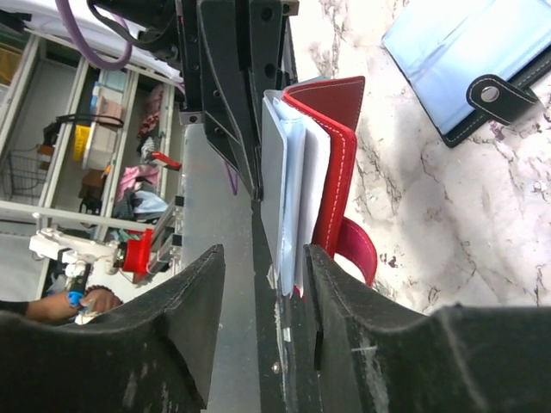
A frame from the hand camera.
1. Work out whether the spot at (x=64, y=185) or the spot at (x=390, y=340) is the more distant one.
The spot at (x=64, y=185)
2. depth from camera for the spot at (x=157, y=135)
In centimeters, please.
About 261 cm
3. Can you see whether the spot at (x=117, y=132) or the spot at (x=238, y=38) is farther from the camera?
The spot at (x=117, y=132)
